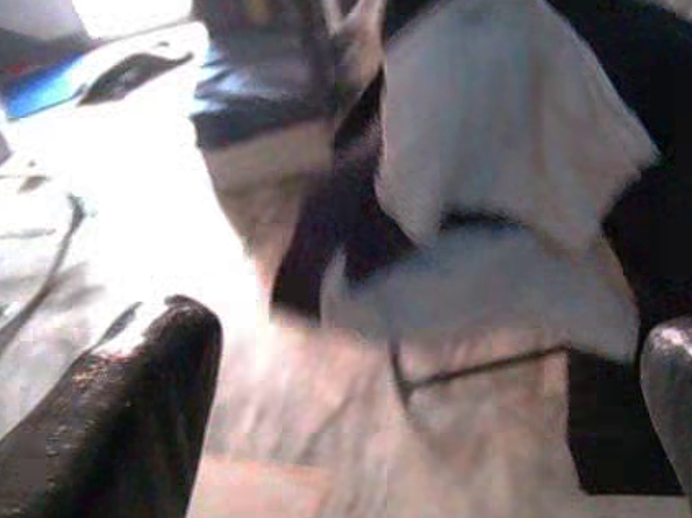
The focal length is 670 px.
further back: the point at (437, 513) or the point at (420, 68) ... point at (437, 513)
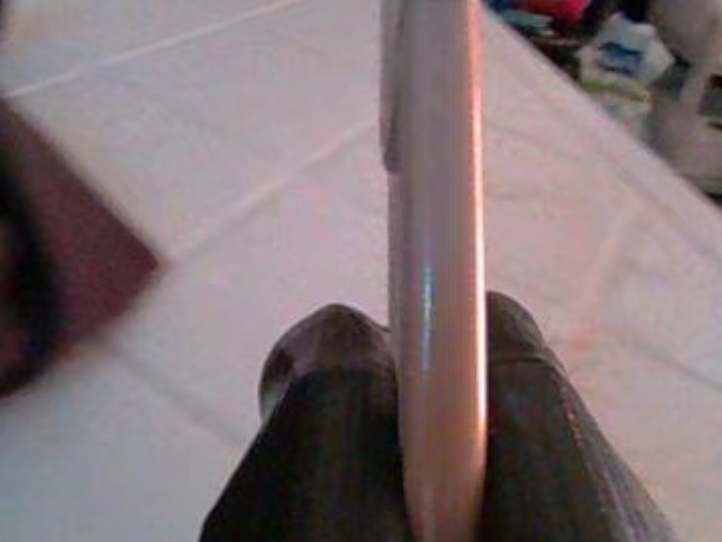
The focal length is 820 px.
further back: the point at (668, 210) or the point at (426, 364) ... point at (668, 210)
